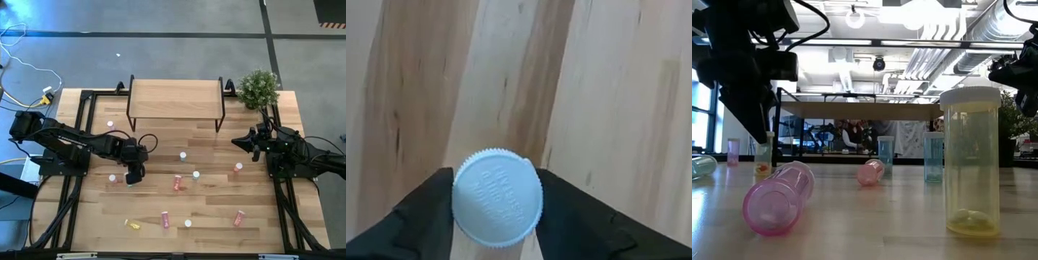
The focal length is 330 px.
the white ribbed cap near (496, 199) camera depth: 0.090 metres
the point at (674, 29) observed depth: 0.173 metres
the point at (491, 182) observed depth: 0.090 metres
lens-to-point at (602, 55) distance: 0.167 metres
distant one of the point at (368, 239), the point at (400, 87): The point at (400, 87)
the point at (436, 61) depth value: 0.152 metres
